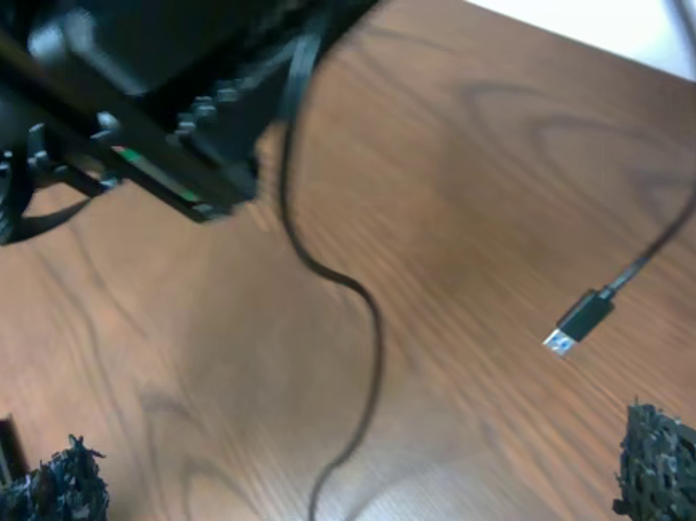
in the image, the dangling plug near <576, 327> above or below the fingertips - Above.
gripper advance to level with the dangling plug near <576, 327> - 0.28 m.
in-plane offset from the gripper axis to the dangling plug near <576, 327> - 0.18 m to the right / 0.12 m down.
